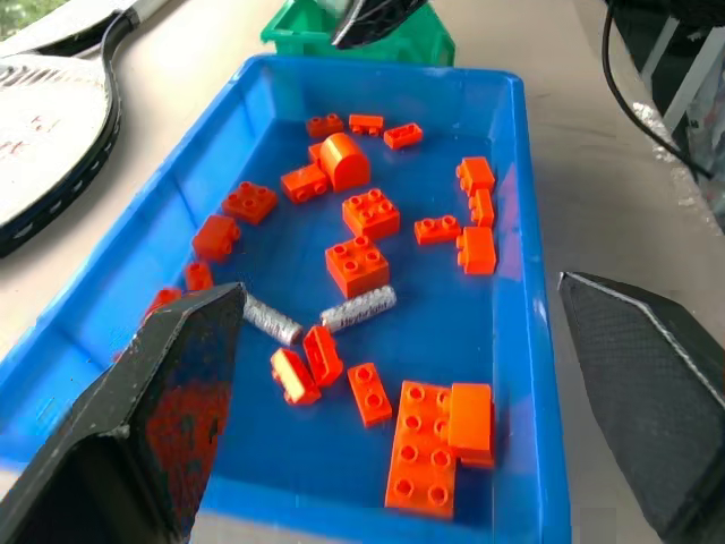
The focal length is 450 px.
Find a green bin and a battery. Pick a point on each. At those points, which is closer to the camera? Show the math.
Green bin: pixel (426, 44), depth ≈ 43.0 cm
Battery: pixel (374, 303), depth ≈ 26.0 cm
Compare the depths: 26.0 < 43.0
Closer to the camera: battery
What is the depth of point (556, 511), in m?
0.152
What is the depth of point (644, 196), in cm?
34.0
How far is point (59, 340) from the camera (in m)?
0.206
